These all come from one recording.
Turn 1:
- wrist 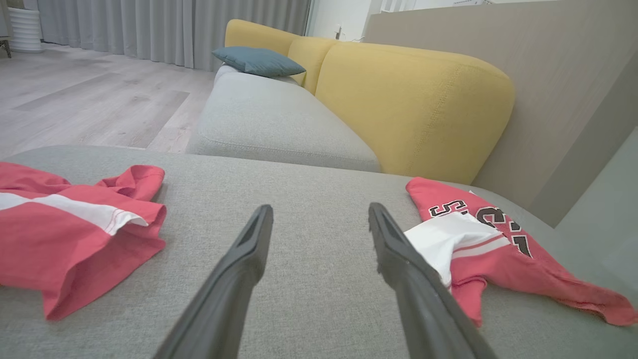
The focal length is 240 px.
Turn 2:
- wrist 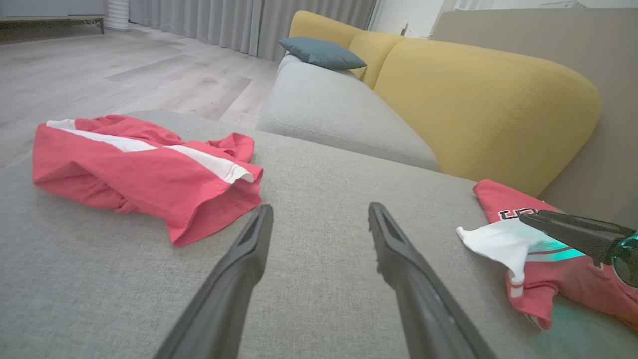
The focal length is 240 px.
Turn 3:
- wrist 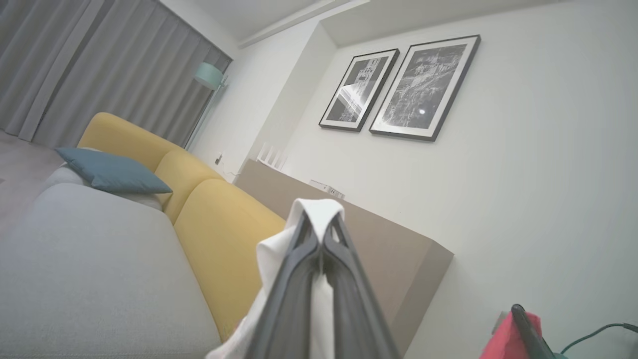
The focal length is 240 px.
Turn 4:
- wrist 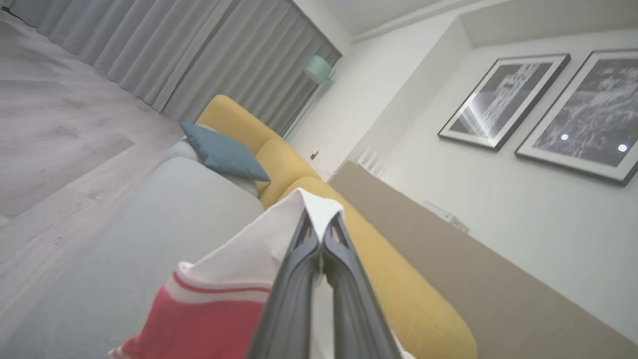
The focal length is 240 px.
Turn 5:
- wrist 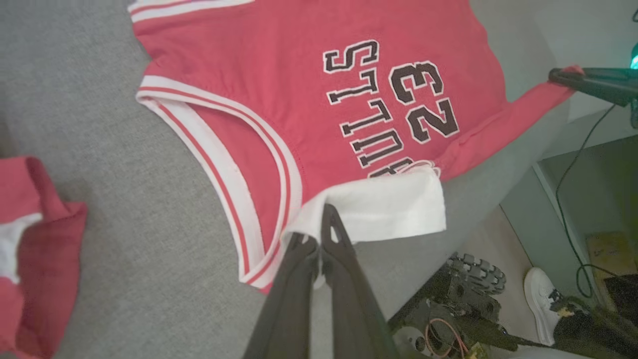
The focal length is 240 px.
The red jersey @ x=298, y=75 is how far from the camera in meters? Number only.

0.216

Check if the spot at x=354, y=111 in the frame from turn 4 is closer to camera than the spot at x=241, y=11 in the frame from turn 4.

Yes

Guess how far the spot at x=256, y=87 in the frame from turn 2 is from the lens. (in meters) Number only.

2.084

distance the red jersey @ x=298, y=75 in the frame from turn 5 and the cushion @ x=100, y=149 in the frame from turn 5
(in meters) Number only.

0.159

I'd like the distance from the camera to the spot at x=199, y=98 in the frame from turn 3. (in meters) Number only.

3.357

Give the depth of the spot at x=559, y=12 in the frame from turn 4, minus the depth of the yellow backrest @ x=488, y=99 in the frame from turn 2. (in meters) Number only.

0.529

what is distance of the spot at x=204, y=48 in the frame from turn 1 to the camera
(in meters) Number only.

3.129

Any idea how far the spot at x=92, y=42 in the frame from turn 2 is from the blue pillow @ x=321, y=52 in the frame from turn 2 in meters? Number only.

1.916

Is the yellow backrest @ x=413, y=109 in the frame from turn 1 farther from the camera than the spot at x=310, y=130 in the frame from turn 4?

No

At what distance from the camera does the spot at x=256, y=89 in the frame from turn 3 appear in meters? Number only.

2.340

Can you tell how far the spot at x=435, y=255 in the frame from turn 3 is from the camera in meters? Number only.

0.832

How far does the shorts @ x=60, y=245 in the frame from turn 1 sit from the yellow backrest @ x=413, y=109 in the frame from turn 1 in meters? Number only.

0.767

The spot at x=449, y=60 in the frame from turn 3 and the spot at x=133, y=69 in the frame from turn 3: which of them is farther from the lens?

spot at x=133, y=69 in the frame from turn 3

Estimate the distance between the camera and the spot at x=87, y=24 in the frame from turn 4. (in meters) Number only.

2.441

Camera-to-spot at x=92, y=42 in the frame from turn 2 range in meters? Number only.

1.870

